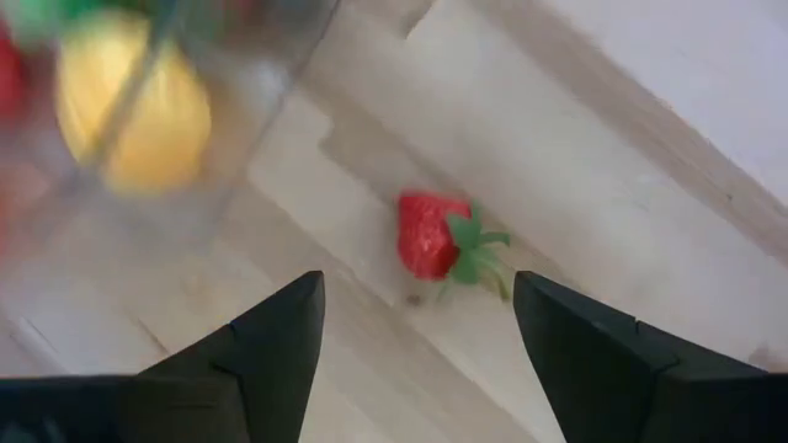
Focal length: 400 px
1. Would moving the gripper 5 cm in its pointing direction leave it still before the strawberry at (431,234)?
Nope.
